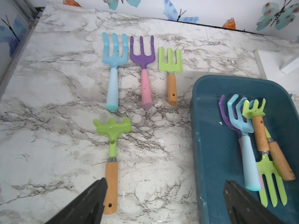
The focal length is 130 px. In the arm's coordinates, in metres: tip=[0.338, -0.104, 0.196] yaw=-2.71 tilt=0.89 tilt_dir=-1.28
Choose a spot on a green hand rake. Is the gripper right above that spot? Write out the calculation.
Green hand rake: pixel (112, 155)
Where the gripper would land: (150, 177)
Offset right in the picture: about -0.078 m
Offset up in the picture: about 0.038 m
Picture right, in the arm's axes = (cos(yaw), sin(yaw)) = (cos(-2.71), sin(-2.71)) = (-0.908, -0.418)
Picture up, in the arm's axes = (-sin(yaw), cos(yaw)) = (0.418, -0.908)
Move = offset right * picture right + offset up * picture up = -0.078 * (-0.908, -0.418) + 0.038 * (0.418, -0.908) = (0.087, -0.002) m
Goal = tip + move = (0.338, -0.104) + (0.087, -0.002) = (0.425, -0.106) m
Distance to move = sqrt(0.087^2 + (-0.002)^2) = 0.087 m
Lined up (within 0.02 m)? 0.087 >= 0.02, so no
